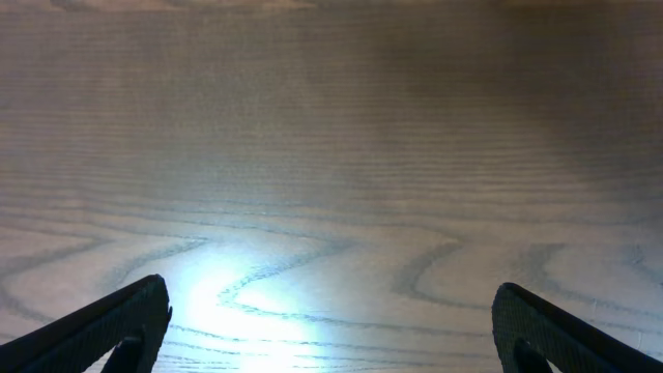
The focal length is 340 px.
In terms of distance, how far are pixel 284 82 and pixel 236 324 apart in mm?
193

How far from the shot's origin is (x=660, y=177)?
0.818 ft

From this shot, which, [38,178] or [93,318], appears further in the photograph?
[38,178]

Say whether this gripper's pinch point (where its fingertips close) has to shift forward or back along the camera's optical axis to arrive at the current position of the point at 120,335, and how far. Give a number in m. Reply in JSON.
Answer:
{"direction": "back", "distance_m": 0.020}

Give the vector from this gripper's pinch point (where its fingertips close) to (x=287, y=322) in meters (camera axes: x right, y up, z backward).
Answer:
(-0.032, -0.073, -0.169)

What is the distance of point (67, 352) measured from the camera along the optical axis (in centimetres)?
6.0

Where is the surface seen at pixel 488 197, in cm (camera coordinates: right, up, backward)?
(12.2, -0.9, -25.5)

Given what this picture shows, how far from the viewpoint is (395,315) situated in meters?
0.260

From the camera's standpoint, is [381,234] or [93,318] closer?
[93,318]

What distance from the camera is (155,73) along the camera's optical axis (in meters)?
0.260

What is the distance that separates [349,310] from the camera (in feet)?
0.857

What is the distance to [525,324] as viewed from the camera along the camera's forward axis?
3.18 inches

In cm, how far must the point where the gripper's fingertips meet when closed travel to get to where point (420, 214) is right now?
17.7

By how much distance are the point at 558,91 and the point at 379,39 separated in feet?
0.460

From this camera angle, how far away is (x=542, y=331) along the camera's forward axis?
0.075m

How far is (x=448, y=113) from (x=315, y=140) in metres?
0.102

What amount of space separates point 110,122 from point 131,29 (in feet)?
0.244

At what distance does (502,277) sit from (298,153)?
18.3 centimetres

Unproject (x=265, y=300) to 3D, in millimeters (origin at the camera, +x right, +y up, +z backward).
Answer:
(-49, -91, -263)

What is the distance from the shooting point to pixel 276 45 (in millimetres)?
256

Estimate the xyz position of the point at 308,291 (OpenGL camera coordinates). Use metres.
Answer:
(-0.016, -0.083, -0.262)

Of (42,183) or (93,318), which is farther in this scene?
(42,183)

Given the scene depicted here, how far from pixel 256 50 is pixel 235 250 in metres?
0.155

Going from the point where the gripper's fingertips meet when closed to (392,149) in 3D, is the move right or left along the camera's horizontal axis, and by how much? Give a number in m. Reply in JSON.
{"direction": "right", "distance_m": 0.049}

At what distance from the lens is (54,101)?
0.263 m
